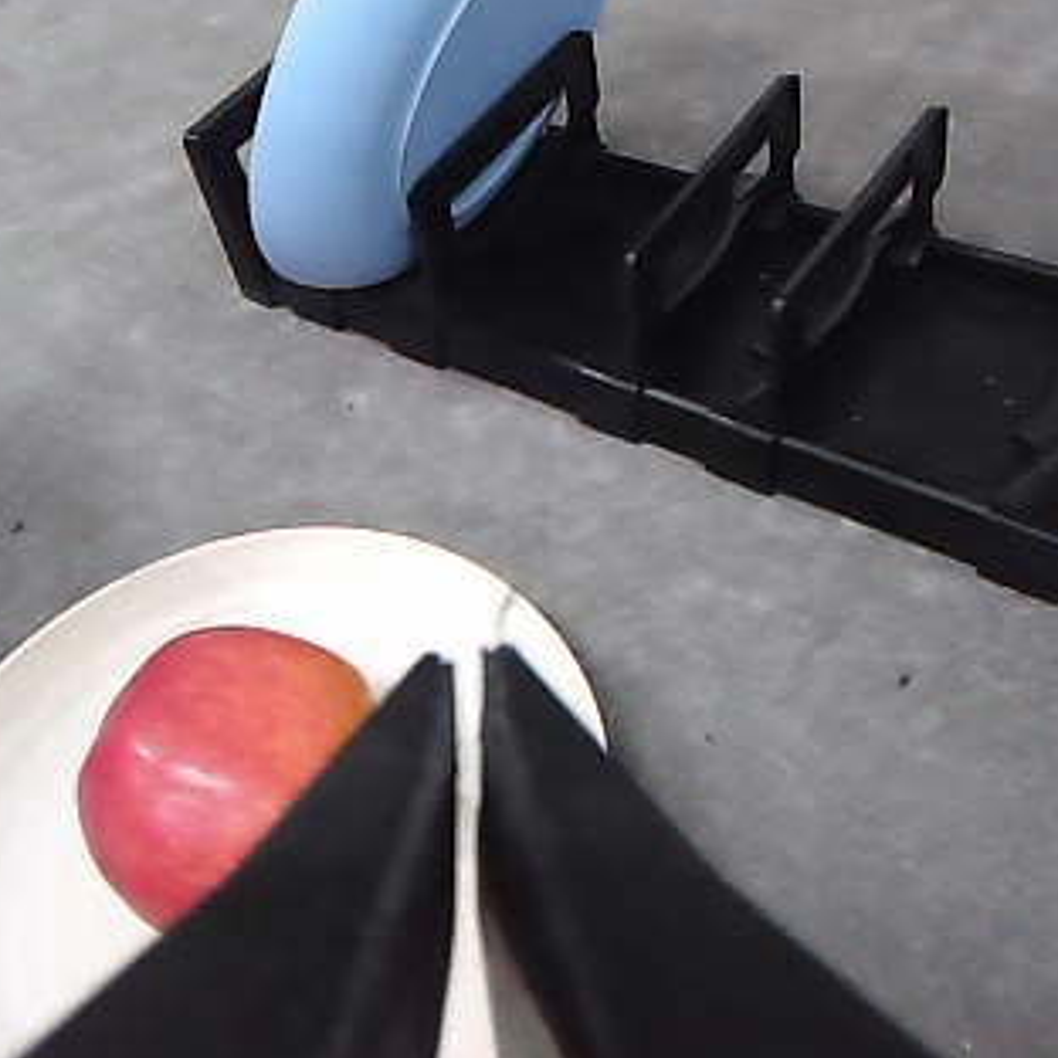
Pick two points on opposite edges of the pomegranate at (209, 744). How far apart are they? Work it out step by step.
Physical size ≈ 7.3 cm
Edges: (99, 866), (302, 642)
Size in pixels = sqrt((302 - 99)^2 + (866 - 642)^2) = 302 px
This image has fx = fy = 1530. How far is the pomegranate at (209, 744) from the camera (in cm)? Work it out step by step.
Depth = focal length * physical size / size in pixels = 1530 * 7.3 / 302 = 37.0 cm
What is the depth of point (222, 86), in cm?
72.3
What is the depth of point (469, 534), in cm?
49.2
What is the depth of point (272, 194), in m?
0.47
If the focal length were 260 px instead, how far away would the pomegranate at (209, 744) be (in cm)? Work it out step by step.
Depth = focal length * physical size / size in pixels = 260 * 7.3 / 302 = 6.3 cm
